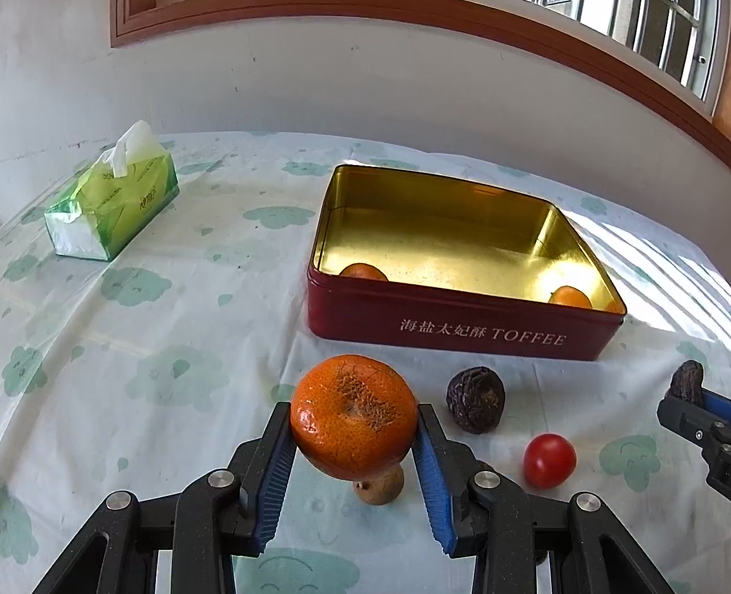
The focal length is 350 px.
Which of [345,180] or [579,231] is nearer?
[345,180]

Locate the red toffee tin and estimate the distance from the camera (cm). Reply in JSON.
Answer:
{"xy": [465, 334], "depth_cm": 22.0}

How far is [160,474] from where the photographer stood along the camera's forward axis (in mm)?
143

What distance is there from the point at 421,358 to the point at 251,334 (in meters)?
0.112

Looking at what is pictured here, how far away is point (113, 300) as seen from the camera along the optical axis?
0.746ft

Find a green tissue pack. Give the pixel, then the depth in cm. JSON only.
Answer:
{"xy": [114, 208], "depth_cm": 25.1}

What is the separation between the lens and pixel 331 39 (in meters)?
0.521

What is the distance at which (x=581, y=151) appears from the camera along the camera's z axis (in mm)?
588

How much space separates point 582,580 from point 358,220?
33.0cm

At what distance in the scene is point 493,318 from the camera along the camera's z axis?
0.691 feet

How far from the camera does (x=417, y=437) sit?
0.103 m

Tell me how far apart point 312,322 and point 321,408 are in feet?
0.423

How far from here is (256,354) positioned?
210 mm

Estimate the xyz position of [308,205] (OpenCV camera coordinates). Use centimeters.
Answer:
(-5.9, -9.5, 35.4)

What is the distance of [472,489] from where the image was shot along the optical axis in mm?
71

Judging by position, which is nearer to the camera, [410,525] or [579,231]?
[410,525]

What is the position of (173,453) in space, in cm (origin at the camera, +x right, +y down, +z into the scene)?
(-10.3, 8.2, 15.4)

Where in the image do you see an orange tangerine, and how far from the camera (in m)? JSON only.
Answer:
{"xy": [354, 414], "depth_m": 0.097}

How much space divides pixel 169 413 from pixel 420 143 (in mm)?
637

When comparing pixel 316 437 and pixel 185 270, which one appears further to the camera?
pixel 185 270
